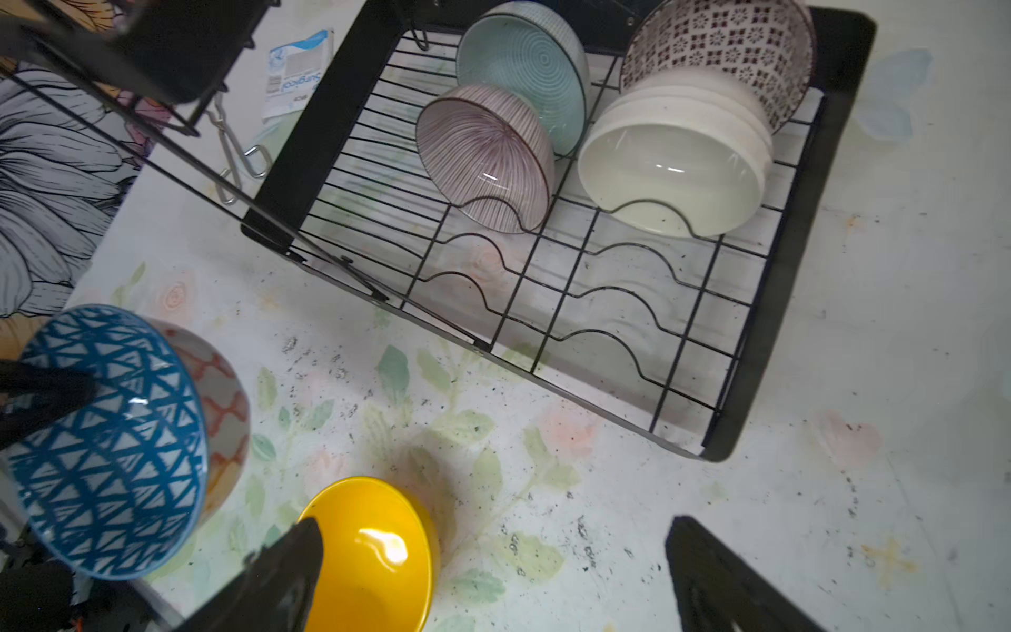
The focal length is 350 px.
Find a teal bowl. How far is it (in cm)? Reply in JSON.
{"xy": [521, 51], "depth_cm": 26.8}
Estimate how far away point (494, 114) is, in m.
0.216
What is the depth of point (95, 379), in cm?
18.5
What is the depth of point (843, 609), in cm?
21.2
